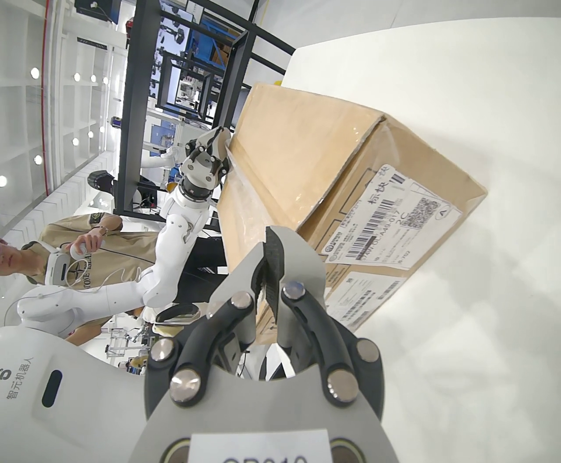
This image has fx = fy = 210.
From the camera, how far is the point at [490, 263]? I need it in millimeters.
172 mm
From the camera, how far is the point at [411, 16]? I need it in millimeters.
896 mm
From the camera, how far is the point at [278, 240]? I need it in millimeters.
105 mm
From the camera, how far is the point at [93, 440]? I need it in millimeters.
350 mm
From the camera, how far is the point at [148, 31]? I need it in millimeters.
629 mm
